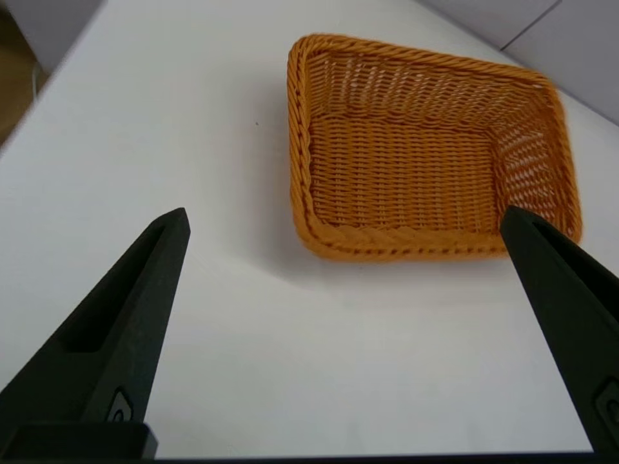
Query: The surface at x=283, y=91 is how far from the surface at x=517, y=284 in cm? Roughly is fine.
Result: About 35 cm.
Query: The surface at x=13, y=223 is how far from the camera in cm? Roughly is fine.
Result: About 34 cm.
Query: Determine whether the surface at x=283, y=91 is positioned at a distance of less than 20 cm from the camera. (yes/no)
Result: No.
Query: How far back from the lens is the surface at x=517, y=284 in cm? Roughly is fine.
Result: About 48 cm.
